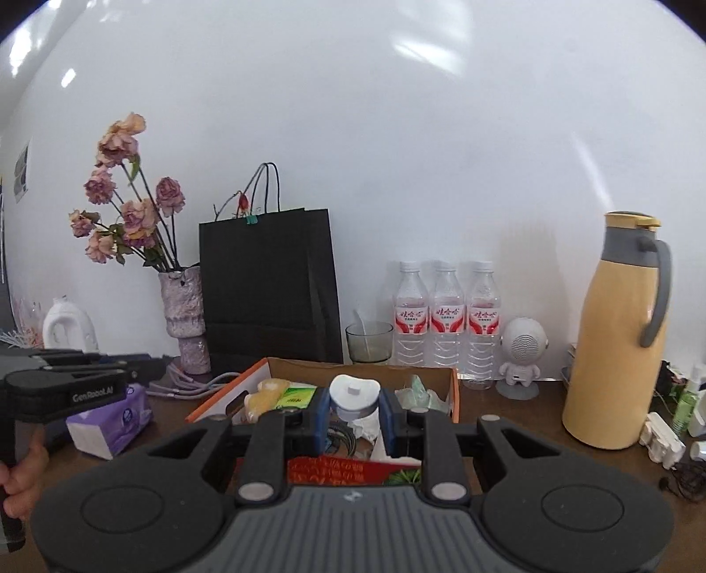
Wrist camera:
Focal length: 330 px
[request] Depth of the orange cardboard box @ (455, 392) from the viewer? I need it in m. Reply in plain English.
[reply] The camera depth at the orange cardboard box @ (455, 392) is 0.407 meters.
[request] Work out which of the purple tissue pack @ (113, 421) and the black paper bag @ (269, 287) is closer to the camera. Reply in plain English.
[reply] Between the purple tissue pack @ (113, 421) and the black paper bag @ (269, 287), the lens is nearest to the purple tissue pack.
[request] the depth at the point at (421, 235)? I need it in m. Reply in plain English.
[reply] Measured from the camera, the point at (421, 235) is 0.553 meters away.
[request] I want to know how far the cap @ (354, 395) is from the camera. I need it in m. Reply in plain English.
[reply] The cap @ (354, 395) is at a depth of 0.143 meters.
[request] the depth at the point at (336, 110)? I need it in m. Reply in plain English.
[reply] The camera depth at the point at (336, 110) is 0.528 meters.
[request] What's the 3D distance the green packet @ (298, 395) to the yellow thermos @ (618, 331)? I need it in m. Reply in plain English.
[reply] The green packet @ (298, 395) and the yellow thermos @ (618, 331) are 0.435 meters apart.
